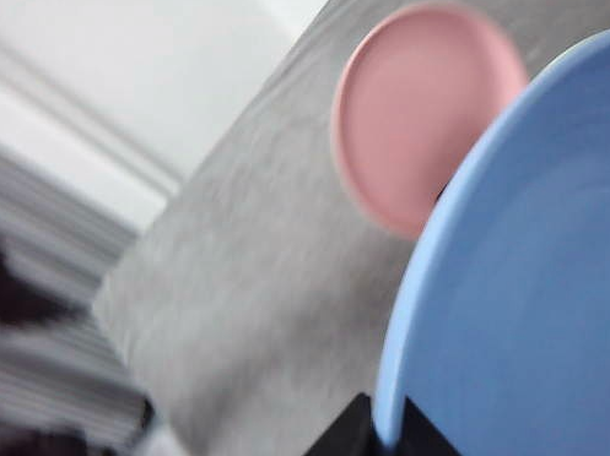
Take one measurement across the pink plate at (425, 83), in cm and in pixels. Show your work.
True size: about 18.1 cm
Edges: (351, 192), (479, 13)
Apparent size = sqrt((479 - 351)^2 + (192 - 13)^2) = 220 px
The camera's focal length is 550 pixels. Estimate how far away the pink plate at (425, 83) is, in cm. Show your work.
Distance = focal length * true size / apparent size = 550 * 18.1 / 220 = 45.2 cm
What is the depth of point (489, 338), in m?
0.129
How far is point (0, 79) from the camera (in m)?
1.205
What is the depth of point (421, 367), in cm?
11.5
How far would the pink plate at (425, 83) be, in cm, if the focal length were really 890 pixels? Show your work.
Distance = focal length * true size / apparent size = 890 * 18.1 / 220 = 73.2 cm
